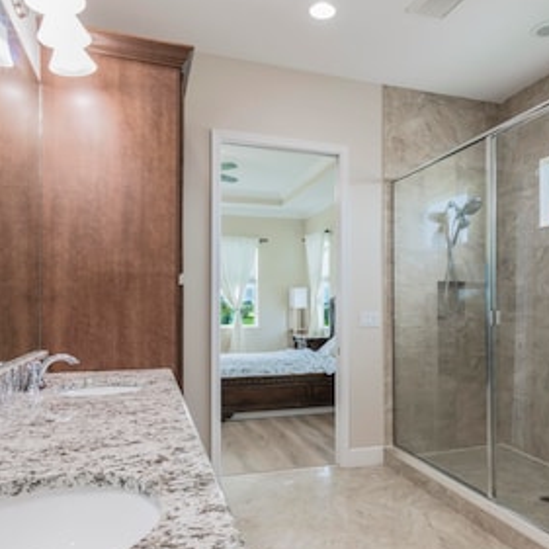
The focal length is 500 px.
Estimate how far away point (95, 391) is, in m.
1.834
